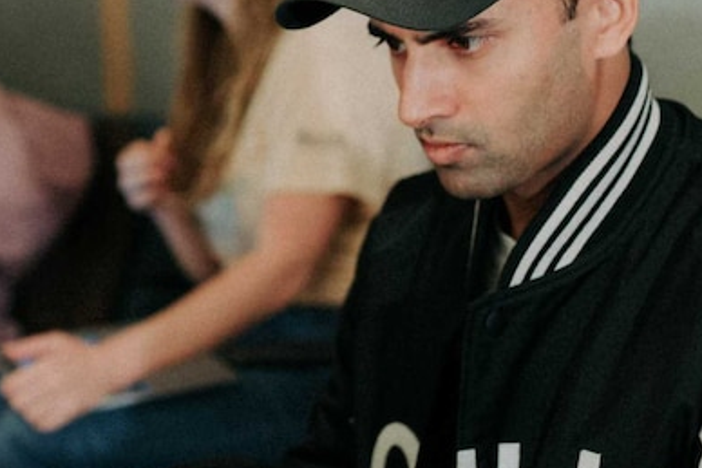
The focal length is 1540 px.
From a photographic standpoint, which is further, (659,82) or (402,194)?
(659,82)

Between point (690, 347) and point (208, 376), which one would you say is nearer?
point (690, 347)

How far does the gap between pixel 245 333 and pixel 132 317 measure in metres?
0.42

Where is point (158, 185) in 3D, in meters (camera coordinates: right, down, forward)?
(-0.29, -0.07, 2.34)

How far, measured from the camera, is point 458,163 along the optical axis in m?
1.17

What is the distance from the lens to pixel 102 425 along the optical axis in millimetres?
2001

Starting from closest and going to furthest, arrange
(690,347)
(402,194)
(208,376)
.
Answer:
(690,347) < (402,194) < (208,376)

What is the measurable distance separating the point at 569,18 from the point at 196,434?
0.99 metres

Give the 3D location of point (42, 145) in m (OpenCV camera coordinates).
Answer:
(-0.52, -0.15, 2.59)

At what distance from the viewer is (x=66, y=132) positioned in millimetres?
2618

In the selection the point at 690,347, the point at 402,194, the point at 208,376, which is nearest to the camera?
the point at 690,347

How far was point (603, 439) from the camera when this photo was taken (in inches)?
43.0

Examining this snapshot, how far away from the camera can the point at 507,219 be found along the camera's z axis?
1.30 metres

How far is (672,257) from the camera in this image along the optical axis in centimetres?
113

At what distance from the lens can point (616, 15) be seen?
1.18 meters

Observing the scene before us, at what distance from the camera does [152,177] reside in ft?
7.63

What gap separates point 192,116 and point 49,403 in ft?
1.90

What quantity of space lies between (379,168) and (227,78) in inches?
15.1

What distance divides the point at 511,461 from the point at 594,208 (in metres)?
0.20

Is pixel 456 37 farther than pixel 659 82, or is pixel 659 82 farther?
pixel 659 82

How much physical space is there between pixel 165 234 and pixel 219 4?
1.24 ft

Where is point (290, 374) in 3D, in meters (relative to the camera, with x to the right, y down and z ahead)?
(-0.08, 0.18, 2.02)

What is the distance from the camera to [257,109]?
2.15 m
